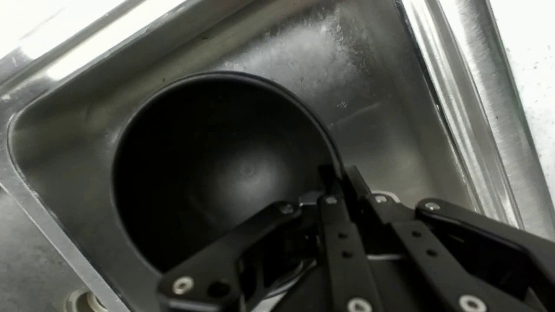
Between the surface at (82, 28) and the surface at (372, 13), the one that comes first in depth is the surface at (82, 28).
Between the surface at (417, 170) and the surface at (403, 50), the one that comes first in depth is the surface at (403, 50).
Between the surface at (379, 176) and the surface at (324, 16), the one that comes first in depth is the surface at (324, 16).
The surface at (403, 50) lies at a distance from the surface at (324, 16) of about 106mm.
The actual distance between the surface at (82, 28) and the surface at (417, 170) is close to 348mm.
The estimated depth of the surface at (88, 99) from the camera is 345mm.
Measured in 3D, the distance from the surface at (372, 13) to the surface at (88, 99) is 308mm.
